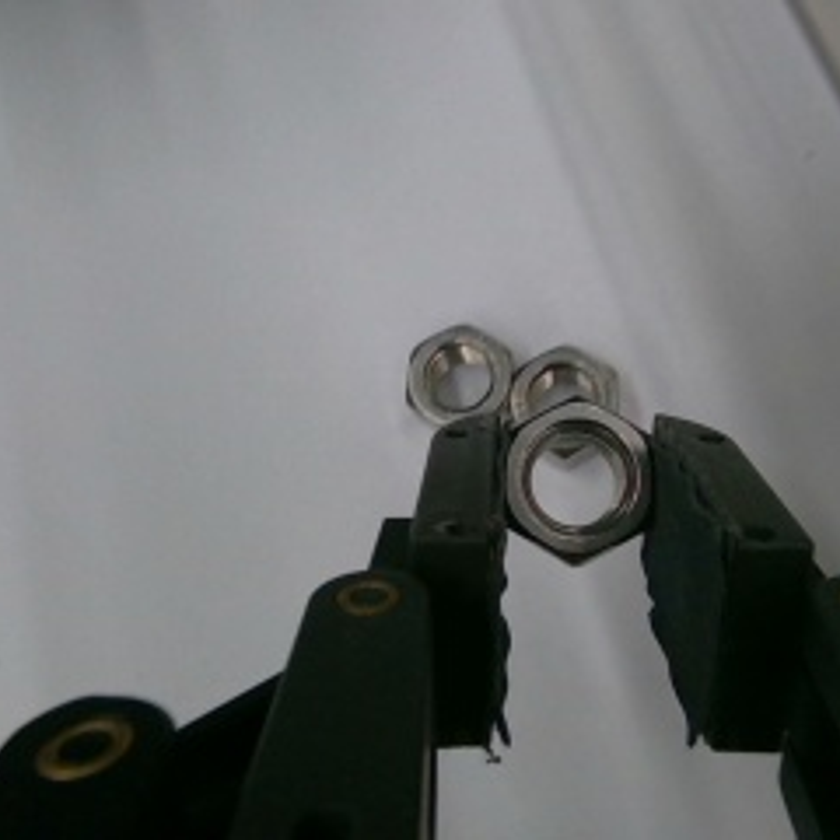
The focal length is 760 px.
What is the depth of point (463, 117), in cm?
18.7
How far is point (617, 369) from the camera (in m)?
0.165
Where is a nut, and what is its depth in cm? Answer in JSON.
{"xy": [460, 348], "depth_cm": 16.3}
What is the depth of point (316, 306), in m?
0.177
